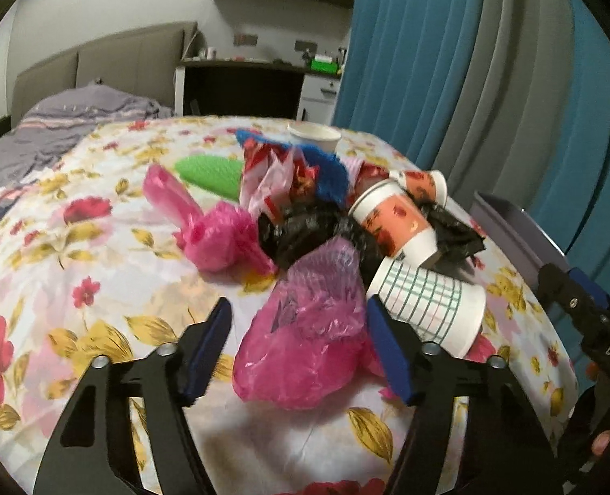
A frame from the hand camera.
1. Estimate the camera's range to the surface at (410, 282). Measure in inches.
5.9 inches
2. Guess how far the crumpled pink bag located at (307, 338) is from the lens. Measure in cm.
10.5 centimeters
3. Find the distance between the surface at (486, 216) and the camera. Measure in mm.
349 millimeters
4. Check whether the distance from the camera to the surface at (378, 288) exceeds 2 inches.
Yep
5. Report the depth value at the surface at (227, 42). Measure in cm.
126.9 centimeters
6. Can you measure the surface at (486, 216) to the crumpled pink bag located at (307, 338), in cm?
41.3 centimeters
